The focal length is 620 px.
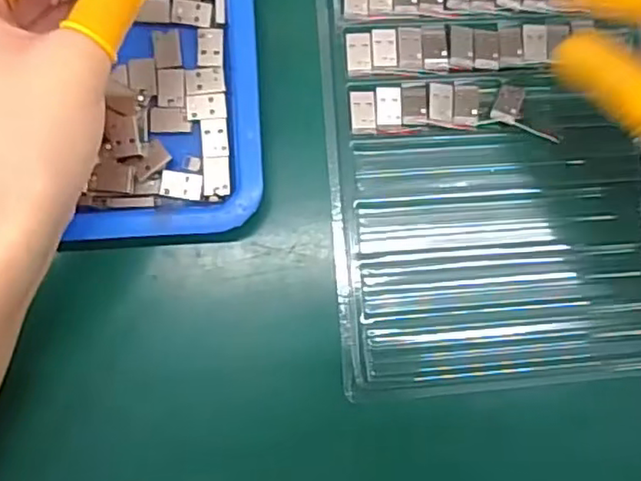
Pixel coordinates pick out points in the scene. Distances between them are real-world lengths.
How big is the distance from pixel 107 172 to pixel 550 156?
204 millimetres

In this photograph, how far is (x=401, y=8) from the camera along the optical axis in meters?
0.294

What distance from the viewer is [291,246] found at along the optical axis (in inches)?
11.51

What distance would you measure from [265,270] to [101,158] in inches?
3.40

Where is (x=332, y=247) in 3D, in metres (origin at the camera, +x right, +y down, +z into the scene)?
(0.007, 0.003, 0.291)

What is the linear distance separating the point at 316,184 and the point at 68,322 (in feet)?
0.422

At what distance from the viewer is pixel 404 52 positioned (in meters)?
0.292

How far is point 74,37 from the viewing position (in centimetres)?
22.0

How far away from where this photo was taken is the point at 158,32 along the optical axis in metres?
0.294

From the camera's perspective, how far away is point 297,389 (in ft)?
0.936

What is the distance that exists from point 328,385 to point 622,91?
0.576ft

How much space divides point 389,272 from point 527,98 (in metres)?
0.106

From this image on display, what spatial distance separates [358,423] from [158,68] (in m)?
0.187

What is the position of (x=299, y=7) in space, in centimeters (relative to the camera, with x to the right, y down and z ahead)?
(-0.8, -11.4, 30.6)

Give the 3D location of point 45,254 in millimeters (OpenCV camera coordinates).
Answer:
(-99, 5, 237)

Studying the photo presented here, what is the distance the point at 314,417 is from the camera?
0.928 feet

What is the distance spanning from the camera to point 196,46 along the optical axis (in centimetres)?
29.4

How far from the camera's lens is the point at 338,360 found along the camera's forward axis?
28.5 centimetres
